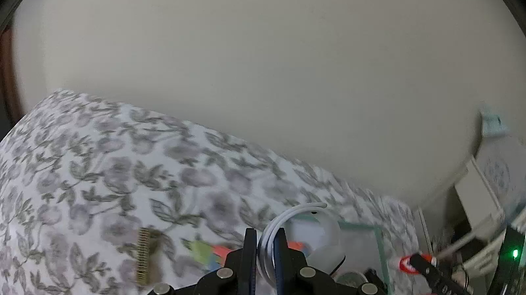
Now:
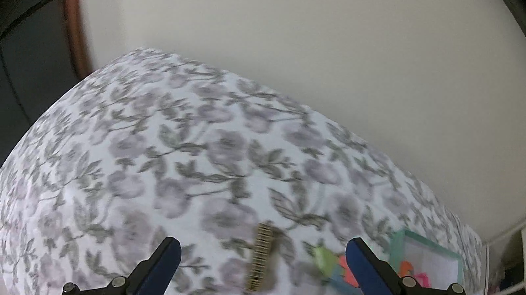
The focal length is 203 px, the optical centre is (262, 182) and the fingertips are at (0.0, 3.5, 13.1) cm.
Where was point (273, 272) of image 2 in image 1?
[158, 267]
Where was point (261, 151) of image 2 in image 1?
[143, 170]
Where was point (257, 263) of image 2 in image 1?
[140, 259]
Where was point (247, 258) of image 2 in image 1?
[136, 257]
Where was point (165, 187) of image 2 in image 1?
[75, 211]
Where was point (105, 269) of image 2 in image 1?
[44, 284]
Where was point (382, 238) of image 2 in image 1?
[265, 225]
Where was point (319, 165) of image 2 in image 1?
[194, 171]
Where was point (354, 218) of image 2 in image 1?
[229, 212]
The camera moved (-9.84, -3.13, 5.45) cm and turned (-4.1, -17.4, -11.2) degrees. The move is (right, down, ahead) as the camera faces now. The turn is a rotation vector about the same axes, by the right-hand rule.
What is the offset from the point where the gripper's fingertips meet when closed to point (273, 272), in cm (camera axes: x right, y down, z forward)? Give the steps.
In image 1: (158, 267)
Lens distortion: too large to triangulate
Depth ≈ 22.8 cm
Right of the camera ≈ 1.3 cm
Down from the camera ≈ 10.9 cm
Offset = (right, down, depth) - fingertips = (1.3, 10.9, 22.8) - (0.0, 3.5, 13.1) = (1.3, 7.4, 9.7) cm
Is that point where the fingertips would close? no
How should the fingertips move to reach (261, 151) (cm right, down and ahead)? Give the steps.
In image 1: (143, 170)
Lens distortion: too large to triangulate
Depth ≈ 31.6 cm
Right of the camera = (x - centre x) × depth / focal length = (261 - 262) × 31.6 / 203 = -0.2 cm
Down from the camera = (y - centre y) × depth / focal length = (151 - 182) × 31.6 / 203 = -4.8 cm
Offset = (right, down, depth) - fingertips = (-0.2, -4.8, 31.6) - (0.0, 3.5, 13.1) = (-0.2, -8.3, 18.5) cm
Is that point where the fingertips would close? no
